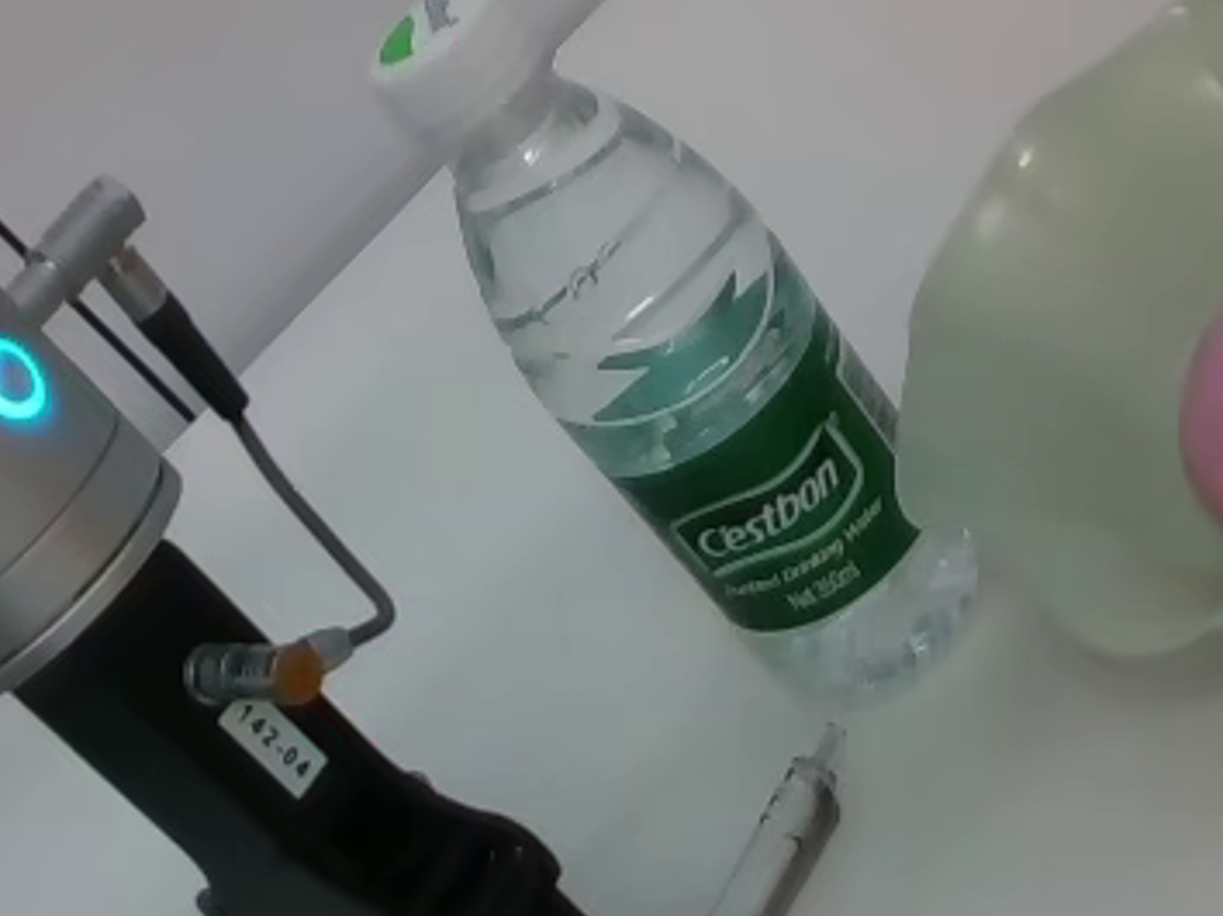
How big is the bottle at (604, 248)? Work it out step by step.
Actual size ≈ 17.8 cm
Opposite edges: (422, 5), (920, 669)
Apparent size = √((920 − 422)² + (669 − 5)²) = 830 px
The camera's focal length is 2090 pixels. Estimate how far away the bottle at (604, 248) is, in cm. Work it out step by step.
Depth = focal length × actual size ÷ apparent size = 2090 × 17.8 ÷ 830 = 44.8 cm
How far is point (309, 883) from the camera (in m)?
0.368
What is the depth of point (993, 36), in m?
0.636
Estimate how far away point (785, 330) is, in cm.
43.2
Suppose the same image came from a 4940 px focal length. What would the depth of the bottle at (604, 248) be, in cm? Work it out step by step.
Depth = focal length × actual size ÷ apparent size = 4940 × 17.8 ÷ 830 = 105.9 cm
